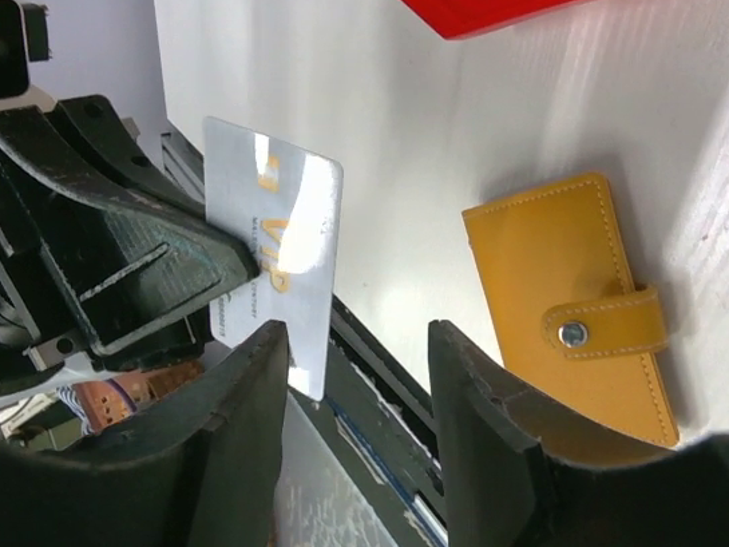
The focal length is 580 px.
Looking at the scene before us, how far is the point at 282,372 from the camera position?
12.7cm

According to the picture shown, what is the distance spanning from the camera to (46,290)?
22.4cm

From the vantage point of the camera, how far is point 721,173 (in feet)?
0.578

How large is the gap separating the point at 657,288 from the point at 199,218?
0.516 feet

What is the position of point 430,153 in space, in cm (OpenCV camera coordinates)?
(3.3, -6.1, 29.3)

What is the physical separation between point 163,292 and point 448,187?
14.9cm

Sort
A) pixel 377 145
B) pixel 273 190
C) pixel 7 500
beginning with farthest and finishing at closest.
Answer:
pixel 377 145
pixel 273 190
pixel 7 500

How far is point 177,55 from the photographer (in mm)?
607

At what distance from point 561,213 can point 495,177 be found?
50mm

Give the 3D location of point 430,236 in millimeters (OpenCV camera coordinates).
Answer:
(35, -20, 311)

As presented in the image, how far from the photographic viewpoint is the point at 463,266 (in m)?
0.294

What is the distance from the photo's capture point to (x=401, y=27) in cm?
28.7

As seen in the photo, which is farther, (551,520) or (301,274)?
(301,274)

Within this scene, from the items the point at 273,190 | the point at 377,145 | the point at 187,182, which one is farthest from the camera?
the point at 187,182

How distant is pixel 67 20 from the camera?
620mm

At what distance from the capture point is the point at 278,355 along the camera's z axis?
12.2 centimetres

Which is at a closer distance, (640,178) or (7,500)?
(7,500)

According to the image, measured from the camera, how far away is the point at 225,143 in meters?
0.174

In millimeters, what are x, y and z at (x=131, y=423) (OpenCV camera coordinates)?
(-33, 22, 83)

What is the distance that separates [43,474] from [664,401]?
0.686 feet

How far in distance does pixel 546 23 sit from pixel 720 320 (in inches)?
4.81

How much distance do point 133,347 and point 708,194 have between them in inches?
8.17

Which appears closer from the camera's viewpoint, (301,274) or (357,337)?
(301,274)
